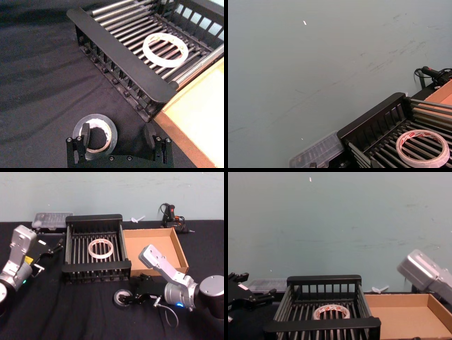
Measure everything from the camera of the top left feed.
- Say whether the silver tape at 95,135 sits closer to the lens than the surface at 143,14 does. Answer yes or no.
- Yes.
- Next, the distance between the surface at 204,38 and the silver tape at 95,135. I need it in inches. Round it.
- About 13 in.
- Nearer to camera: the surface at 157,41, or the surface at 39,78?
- The surface at 39,78.
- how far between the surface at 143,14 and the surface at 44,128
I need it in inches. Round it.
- About 13 in.
